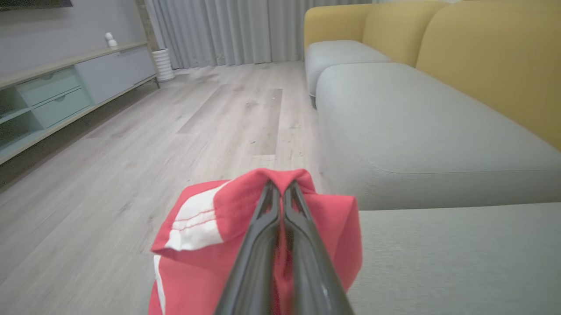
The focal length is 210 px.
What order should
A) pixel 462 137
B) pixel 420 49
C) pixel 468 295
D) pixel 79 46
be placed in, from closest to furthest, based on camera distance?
pixel 468 295, pixel 462 137, pixel 420 49, pixel 79 46

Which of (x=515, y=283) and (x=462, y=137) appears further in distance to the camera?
(x=462, y=137)

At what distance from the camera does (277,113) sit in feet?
5.596

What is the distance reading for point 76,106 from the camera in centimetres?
156.7

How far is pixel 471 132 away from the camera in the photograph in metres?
0.578

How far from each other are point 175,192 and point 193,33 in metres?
3.224

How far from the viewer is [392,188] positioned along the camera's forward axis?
51.9 centimetres

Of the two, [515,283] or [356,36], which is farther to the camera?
[356,36]

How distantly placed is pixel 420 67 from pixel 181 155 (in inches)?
61.49

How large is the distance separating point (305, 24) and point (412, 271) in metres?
2.818

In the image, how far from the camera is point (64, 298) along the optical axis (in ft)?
2.102

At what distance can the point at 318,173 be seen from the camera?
1062 millimetres

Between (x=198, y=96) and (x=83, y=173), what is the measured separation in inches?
51.36

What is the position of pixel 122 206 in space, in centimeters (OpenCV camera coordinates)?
(-72.8, 18.3, 97.0)

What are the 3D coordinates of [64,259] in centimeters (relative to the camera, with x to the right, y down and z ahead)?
(-81.1, 34.9, 75.9)

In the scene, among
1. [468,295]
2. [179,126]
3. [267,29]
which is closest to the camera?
[468,295]

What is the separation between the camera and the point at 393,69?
113.2 centimetres

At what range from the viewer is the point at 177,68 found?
140.71 inches

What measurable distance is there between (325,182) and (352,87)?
44.8 cm

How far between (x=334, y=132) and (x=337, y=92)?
0.863 ft

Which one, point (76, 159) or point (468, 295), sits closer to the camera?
point (468, 295)

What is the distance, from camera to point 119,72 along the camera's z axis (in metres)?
1.988

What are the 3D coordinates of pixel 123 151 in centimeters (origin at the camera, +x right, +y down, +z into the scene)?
(-104.1, -10.4, 139.4)
